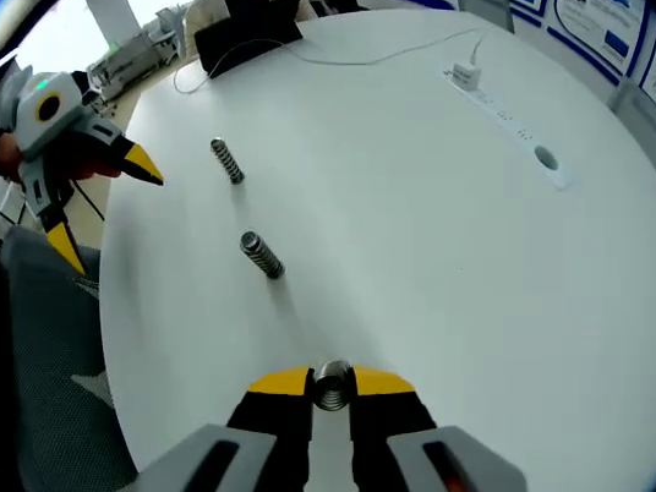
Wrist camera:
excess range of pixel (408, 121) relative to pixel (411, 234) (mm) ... 62
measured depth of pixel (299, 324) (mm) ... 190
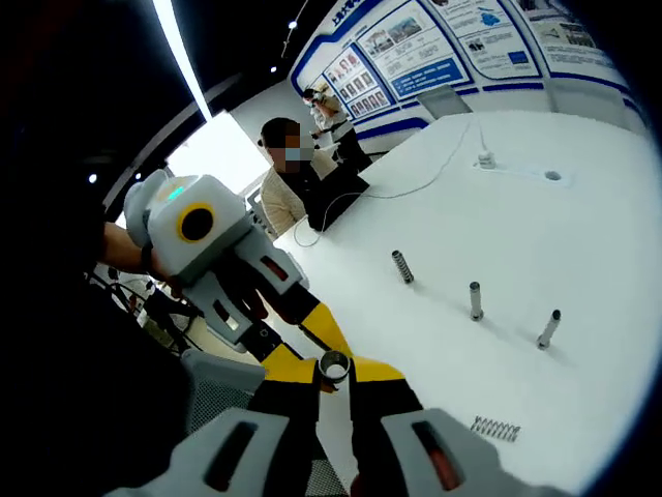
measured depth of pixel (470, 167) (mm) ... 431
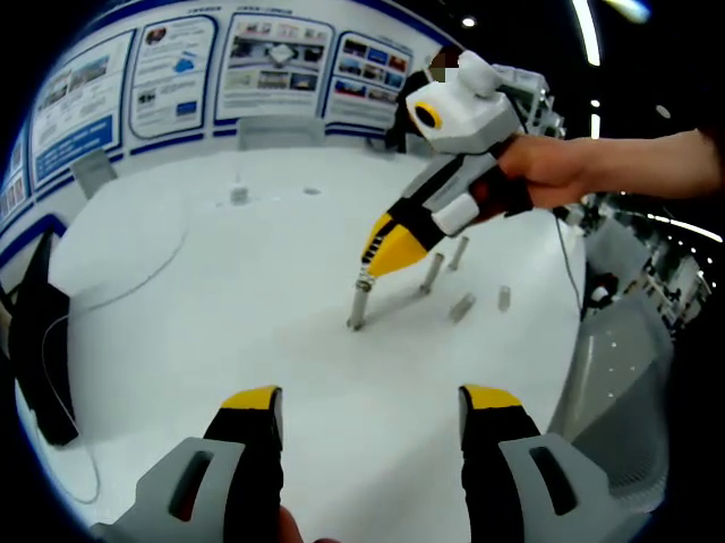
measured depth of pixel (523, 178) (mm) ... 160
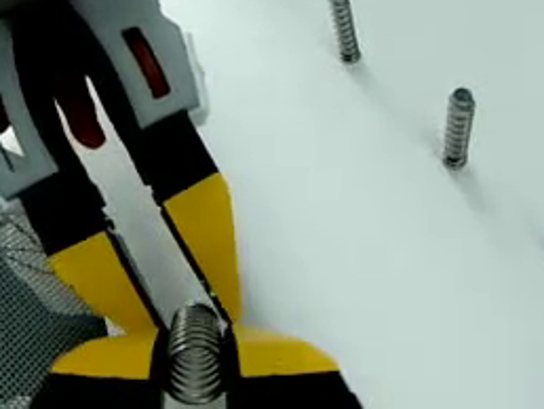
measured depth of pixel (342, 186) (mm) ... 274
